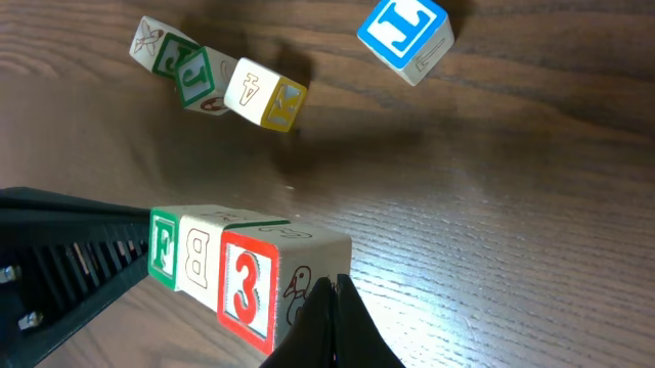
**the pale block at 405,31 relative to the jaws, all three axes please
Options: left by 35 millimetres, up by 71 millimetres, forward by 86 millimetres | right by 35 millimetres, up by 71 millimetres, forward by 86 millimetres | left by 35 millimetres, down by 71 millimetres, forward by 86 millimetres | right by 35 millimetres, down by 71 millimetres, forward by 86 millimetres**
right by 35 millimetres, up by 71 millimetres, forward by 86 millimetres

**the green-faced cube at 203,73 relative to the jaws, all three axes please
Options: right by 73 millimetres, up by 49 millimetres, forward by 135 millimetres | left by 73 millimetres, up by 49 millimetres, forward by 135 millimetres | right by 73 millimetres, down by 49 millimetres, forward by 135 millimetres | left by 73 millimetres, down by 49 millimetres, forward by 135 millimetres**
left by 73 millimetres, up by 49 millimetres, forward by 135 millimetres

